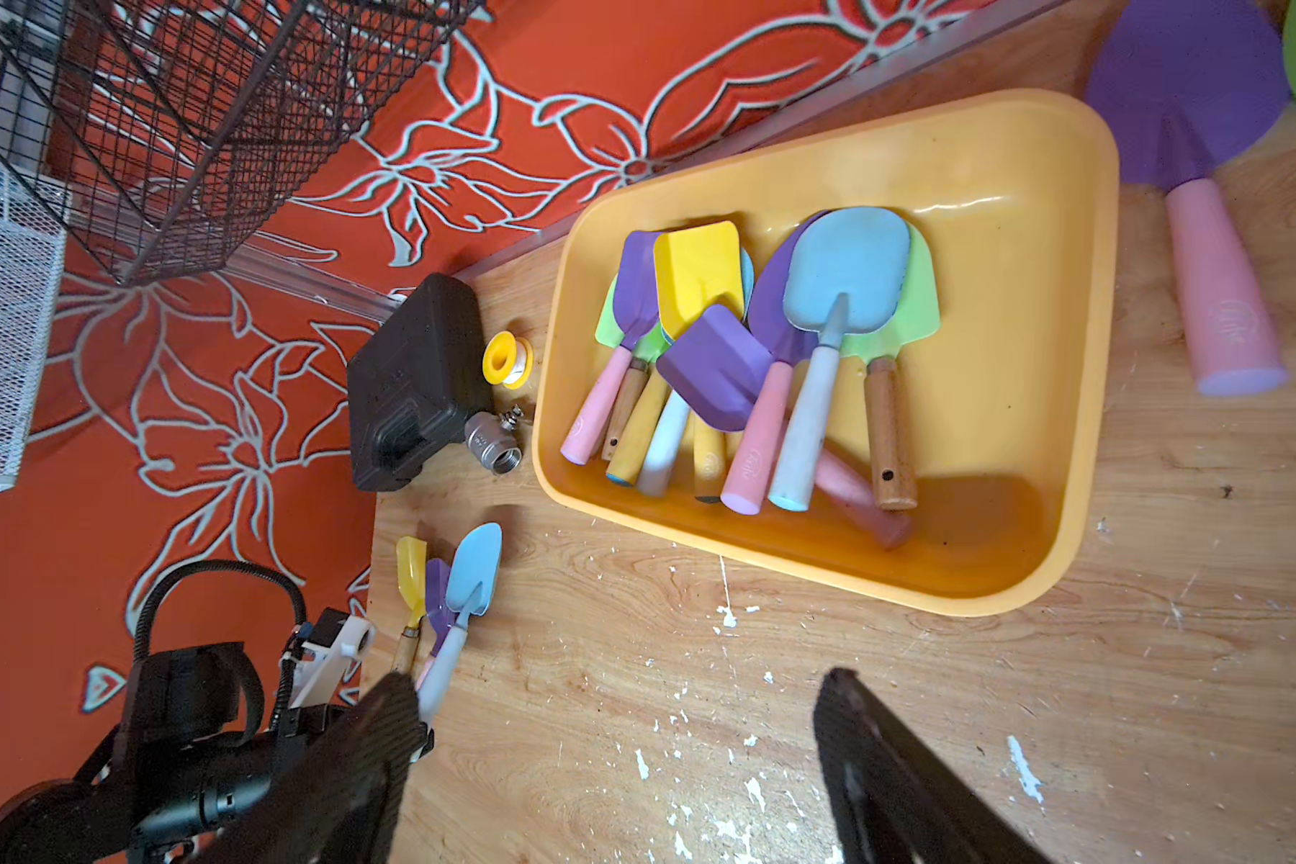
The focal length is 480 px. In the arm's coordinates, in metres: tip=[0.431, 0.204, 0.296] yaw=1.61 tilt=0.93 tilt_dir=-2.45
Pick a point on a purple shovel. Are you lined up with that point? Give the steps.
Purple shovel: at (634, 292)
Where the gripper would land if it went straight down: (871, 602)
Offset right in the picture ≈ -0.176 m
Offset up in the picture ≈ 0.229 m
Picture right, in the arm's axes = (cos(yaw), sin(yaw)) = (cos(1.61), sin(1.61)) = (-0.039, 0.999)
Picture up, in the arm's axes = (-sin(yaw), cos(yaw)) = (-0.999, -0.039)
Move = offset right × picture right + offset up × picture up = -0.176 × (-0.039, 0.999) + 0.229 × (-0.999, -0.039) = (-0.222, -0.185) m
Target = tip + move = (0.431, 0.204) + (-0.222, -0.185) = (0.209, 0.019) m
Distance to move = √((-0.222)² + (-0.185)²) = 0.289 m
Lined up (within 0.02 m)? 0.289 ≥ 0.02, so no
